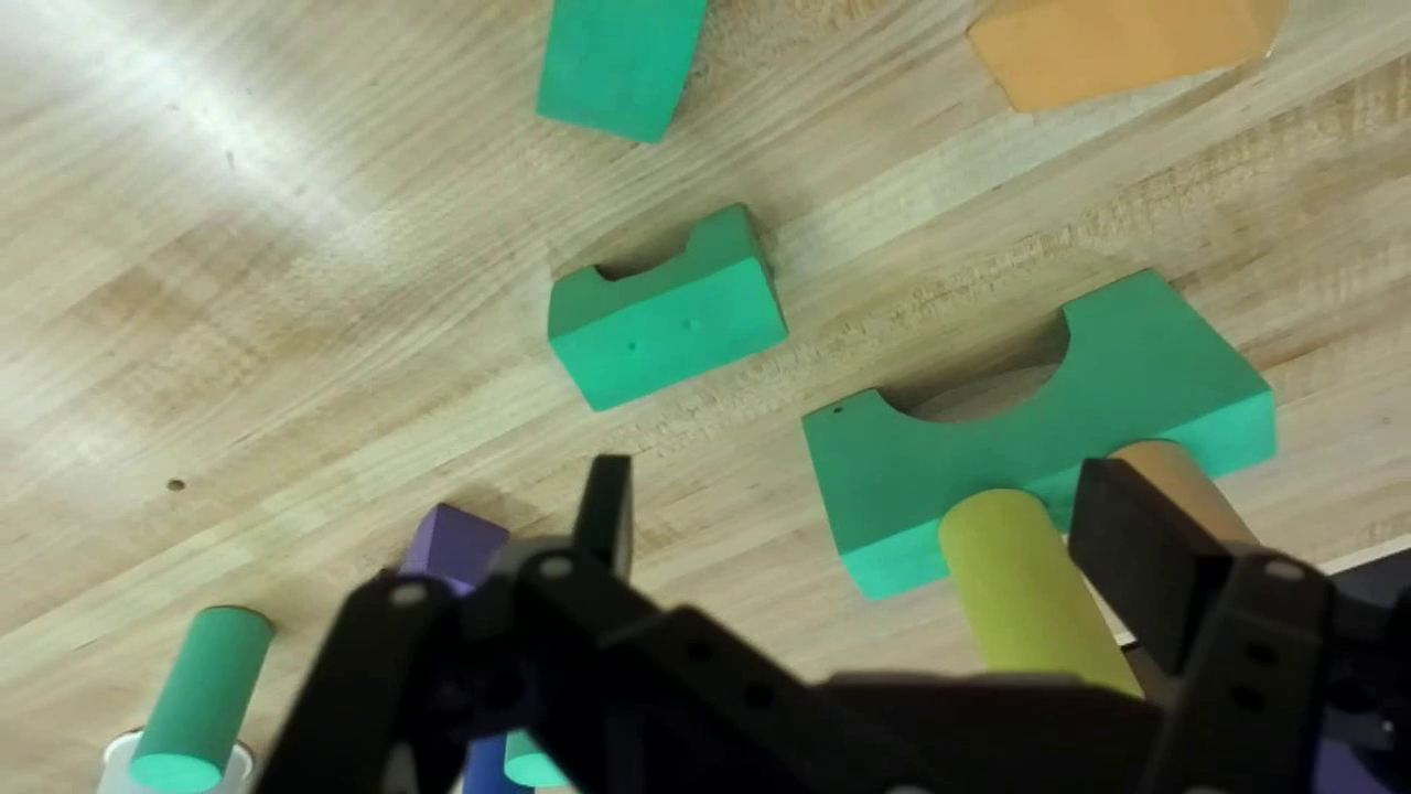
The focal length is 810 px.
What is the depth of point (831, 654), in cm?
48.3
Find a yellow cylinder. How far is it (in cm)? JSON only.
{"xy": [1041, 630], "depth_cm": 24.0}
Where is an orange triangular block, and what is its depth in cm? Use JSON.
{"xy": [1070, 51], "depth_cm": 23.8}
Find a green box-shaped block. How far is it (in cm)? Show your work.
Position in the image: (620, 51)
Edge pixels: (547, 47), (688, 73)
Size in pixels = √((688 − 547)² + (73 − 47)²) = 143 px
Actual size ≈ 3.7 cm
Distance from the camera = focal length × actual size / size in pixels = 810 × 3.7 / 143 = 21.0 cm
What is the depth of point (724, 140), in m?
0.27
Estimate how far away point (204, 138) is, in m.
0.25
